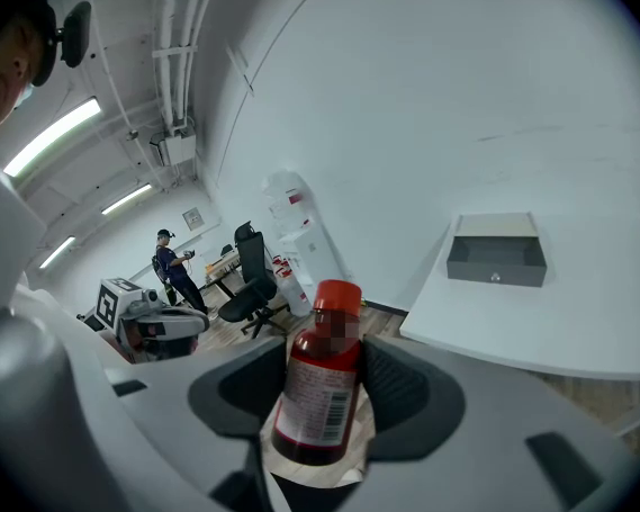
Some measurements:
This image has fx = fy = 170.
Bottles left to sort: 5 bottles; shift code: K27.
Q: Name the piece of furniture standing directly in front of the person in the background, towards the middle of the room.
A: It is a black office chair on wheels.
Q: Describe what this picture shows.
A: A wide-angle view from a gripper shows its dark jaws holding a small red bottle with an orange-red cap in a white-walled room, with an open grey box on a white table to the right and an office chair and a person in the background.
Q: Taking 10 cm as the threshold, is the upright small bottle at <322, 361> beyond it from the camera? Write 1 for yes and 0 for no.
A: 0
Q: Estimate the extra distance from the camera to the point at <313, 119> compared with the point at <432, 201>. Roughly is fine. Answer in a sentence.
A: The depth of the point at <313, 119> minus the depth of the point at <432, 201> comes out to 18 cm.
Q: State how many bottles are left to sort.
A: There are 5 bottles left to sort.
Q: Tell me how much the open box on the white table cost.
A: I can't tell what the box cost from this photo.
